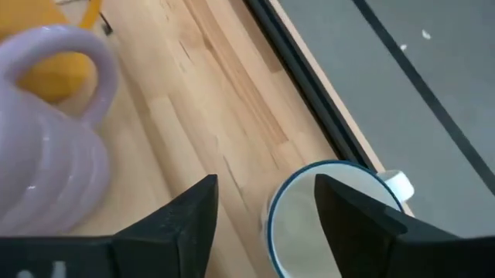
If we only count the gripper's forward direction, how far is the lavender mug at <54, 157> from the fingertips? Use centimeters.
~2.5 centimeters.
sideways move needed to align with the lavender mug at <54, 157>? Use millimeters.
Left by 113 millimeters.
